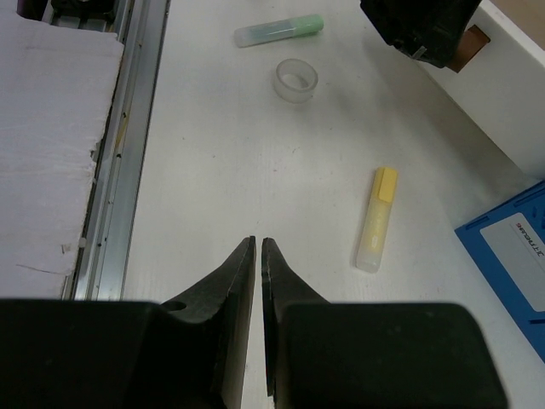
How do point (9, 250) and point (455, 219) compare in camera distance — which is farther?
point (455, 219)

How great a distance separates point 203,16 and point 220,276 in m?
0.428

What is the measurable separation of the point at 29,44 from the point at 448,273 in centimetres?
51.6

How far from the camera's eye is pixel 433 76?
1.057 ft

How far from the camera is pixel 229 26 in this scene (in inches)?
16.72

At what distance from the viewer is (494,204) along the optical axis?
1.249 feet

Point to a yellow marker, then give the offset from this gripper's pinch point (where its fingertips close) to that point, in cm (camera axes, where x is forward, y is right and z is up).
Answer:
(375, 220), offset (18.7, 10.9, 0.6)

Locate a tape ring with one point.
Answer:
(295, 81)

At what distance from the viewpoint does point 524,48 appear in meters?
0.255

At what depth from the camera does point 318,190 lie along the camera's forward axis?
353mm

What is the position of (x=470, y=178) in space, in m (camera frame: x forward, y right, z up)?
(0.390, 0.233, 0.037)

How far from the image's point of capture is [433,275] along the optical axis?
33.5cm

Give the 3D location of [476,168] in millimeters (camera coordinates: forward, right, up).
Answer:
(397, 245, 50)

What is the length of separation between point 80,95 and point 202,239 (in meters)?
0.208

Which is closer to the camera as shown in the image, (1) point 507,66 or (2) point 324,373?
(2) point 324,373

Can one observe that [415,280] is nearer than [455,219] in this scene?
Yes

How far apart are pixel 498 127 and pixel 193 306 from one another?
32.9cm

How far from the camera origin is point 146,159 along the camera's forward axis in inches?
13.22

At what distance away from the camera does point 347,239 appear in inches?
13.25
